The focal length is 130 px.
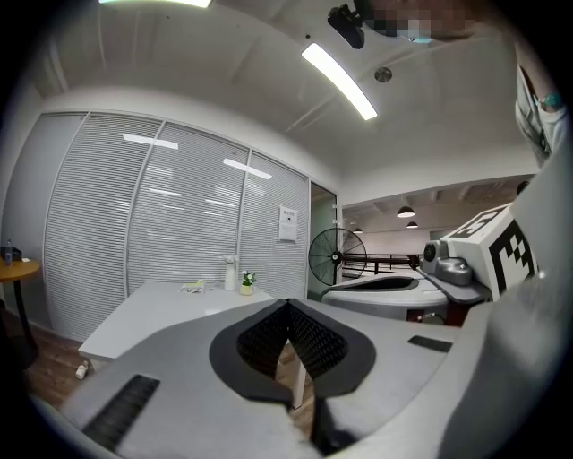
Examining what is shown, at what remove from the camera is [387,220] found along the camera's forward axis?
3317mm

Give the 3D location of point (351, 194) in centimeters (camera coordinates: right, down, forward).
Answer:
(138.2, -76.2, 271.0)

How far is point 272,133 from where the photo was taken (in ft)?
6.23

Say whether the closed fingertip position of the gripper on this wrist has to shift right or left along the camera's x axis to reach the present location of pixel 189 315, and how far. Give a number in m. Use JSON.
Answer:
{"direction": "left", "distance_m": 0.540}

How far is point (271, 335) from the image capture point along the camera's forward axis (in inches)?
3.16

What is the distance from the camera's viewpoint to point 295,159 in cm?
215.6

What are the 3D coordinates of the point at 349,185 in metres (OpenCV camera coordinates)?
(1.377, -1.001, 2.756)

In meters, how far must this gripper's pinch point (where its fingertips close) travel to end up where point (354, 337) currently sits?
0.07

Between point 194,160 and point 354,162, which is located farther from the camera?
point 354,162

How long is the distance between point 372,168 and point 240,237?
2780mm

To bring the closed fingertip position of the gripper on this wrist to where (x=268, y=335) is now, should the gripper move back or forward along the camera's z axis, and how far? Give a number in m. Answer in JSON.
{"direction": "back", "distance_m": 0.033}

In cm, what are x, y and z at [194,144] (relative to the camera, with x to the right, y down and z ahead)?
(-106.4, -97.9, 121.0)

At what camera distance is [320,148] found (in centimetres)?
264.6

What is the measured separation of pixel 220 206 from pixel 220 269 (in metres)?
0.69

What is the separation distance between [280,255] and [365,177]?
231.6 cm

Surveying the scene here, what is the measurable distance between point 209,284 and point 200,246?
0.40 metres

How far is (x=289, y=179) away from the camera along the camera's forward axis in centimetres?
204.6

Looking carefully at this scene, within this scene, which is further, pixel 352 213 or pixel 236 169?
pixel 352 213

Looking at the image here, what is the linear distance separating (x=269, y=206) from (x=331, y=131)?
7.567ft

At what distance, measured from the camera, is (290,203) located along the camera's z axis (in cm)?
201.7

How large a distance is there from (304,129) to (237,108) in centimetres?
141.4

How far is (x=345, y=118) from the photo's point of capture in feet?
6.91

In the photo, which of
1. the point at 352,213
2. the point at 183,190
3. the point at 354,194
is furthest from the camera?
the point at 352,213

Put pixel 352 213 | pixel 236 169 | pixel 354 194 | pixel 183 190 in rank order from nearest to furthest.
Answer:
pixel 183 190 → pixel 236 169 → pixel 354 194 → pixel 352 213

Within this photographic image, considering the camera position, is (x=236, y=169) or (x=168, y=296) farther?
(x=236, y=169)

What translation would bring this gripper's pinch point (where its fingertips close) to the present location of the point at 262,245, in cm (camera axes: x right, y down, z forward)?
(-32.2, 13.8, 157.0)

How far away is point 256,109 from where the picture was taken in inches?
68.00
